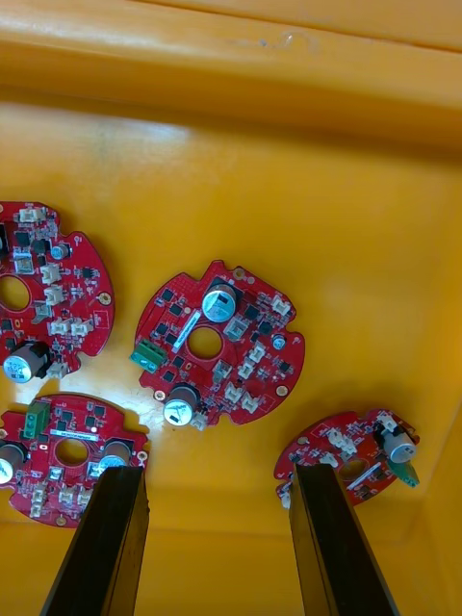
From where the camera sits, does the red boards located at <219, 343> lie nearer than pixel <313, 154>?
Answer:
nope
